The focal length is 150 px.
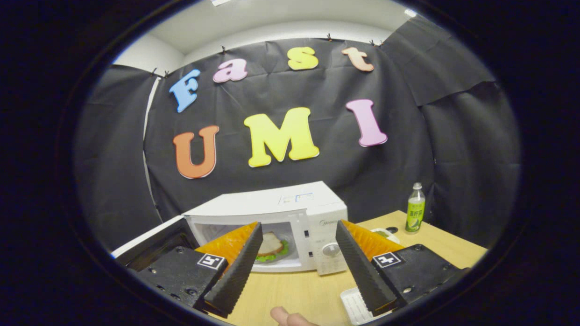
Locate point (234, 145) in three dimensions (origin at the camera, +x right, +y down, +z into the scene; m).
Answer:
(-0.273, -0.099, 0.697)

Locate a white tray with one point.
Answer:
[355, 303]

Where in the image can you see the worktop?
[296, 292]

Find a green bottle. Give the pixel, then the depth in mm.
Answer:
(415, 208), 342 mm

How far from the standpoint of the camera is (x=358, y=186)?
0.704 m

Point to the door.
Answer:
(152, 243)

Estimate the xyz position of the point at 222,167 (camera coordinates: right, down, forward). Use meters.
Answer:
(-0.335, 0.026, 0.695)

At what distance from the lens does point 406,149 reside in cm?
67.8

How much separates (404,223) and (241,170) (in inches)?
32.13

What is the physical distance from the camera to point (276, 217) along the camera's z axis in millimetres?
310

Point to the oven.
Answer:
[278,222]

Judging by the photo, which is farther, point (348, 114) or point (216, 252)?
point (348, 114)

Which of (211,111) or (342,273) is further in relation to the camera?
(211,111)

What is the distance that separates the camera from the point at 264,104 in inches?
29.39

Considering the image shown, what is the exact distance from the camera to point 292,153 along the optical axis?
2.401 feet

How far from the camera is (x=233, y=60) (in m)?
0.722

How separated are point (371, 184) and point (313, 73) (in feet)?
2.592

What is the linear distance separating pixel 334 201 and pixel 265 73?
86.6cm

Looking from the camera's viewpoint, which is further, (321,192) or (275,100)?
(275,100)

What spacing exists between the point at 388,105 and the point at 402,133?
0.209 m

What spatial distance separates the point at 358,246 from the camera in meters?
0.086

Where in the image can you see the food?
[269, 247]

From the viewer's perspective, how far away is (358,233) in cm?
10.9
